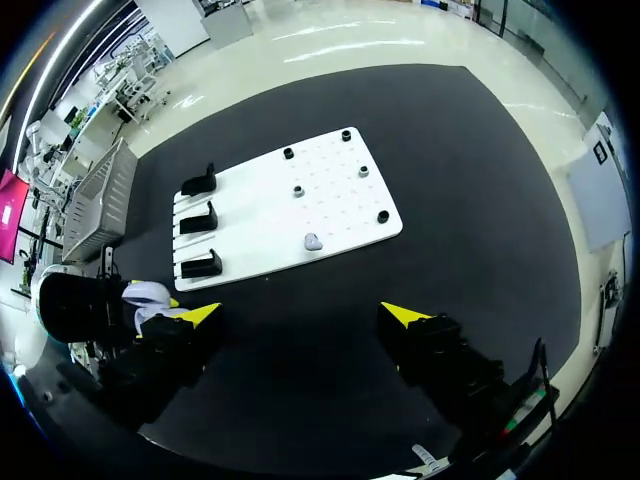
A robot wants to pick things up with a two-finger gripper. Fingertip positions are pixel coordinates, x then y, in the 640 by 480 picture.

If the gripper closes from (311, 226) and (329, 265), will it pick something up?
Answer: Yes

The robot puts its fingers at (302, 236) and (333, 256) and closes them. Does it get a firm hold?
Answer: Yes

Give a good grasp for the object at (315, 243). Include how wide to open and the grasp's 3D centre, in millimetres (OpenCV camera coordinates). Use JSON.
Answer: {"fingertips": [[301, 257], [330, 238]], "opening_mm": 36, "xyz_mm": [8, 15, 216]}

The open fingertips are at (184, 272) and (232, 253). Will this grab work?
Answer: Yes

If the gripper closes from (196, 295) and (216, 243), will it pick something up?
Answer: Yes

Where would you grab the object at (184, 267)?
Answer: [[205, 252], [209, 285]]

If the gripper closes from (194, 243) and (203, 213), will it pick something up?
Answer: Yes

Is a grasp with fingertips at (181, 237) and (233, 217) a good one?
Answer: Yes

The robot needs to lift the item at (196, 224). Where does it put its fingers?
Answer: [[204, 211], [205, 239]]

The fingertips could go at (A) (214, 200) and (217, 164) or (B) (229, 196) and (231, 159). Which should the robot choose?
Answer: A

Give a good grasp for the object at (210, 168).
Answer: [[204, 171], [205, 204]]

